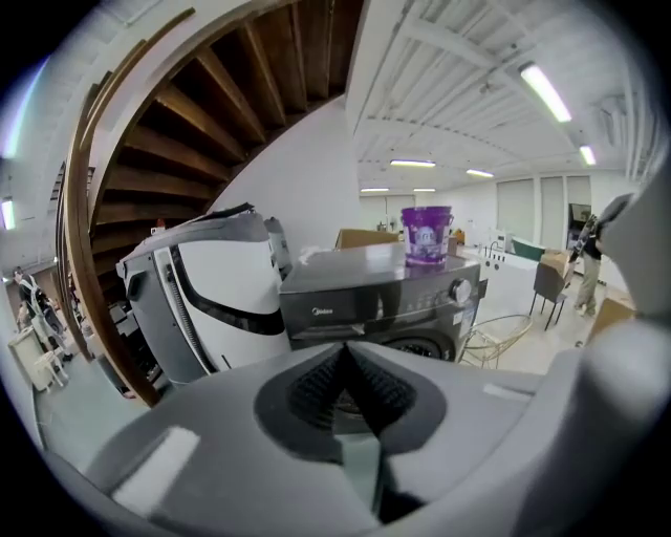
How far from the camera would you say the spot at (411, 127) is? roughly 193 centimetres
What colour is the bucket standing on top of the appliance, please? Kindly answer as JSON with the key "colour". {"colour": "purple"}
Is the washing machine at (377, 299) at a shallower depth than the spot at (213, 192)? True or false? true
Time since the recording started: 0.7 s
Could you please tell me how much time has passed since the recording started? 0.7 seconds have passed since the recording started.
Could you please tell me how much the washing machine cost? I'm sorry, but I can't tell its price from the photo.
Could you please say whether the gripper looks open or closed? The gripper looks closed, or very nearly so, as its fingers come together at the tip.
